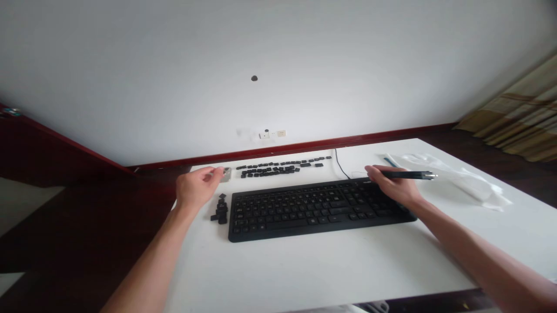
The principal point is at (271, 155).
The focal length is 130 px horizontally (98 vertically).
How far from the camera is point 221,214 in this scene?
35.3cm

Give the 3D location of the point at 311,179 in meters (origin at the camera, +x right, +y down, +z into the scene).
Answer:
(0.123, 0.095, 0.410)

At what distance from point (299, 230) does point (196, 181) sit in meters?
0.26

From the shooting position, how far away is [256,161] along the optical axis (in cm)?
51.0

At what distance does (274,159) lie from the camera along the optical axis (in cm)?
50.7

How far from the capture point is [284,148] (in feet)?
4.70

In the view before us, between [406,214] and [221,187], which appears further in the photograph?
[221,187]

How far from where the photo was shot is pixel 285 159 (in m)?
0.50

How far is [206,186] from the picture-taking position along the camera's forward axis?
10.85 inches

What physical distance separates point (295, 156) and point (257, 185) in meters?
0.20

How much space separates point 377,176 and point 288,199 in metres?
0.22

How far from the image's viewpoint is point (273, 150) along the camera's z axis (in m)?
1.41

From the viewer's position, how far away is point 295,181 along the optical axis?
1.346ft

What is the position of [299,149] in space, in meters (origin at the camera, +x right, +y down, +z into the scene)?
(0.306, -0.095, 1.457)

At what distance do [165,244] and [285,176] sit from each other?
327 mm

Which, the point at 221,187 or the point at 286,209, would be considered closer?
the point at 286,209

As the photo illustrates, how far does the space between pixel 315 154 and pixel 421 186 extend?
304 millimetres

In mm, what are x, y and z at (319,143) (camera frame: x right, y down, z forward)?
(497, -162, 1397)

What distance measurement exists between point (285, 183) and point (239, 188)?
141 mm

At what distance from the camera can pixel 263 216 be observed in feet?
1.08
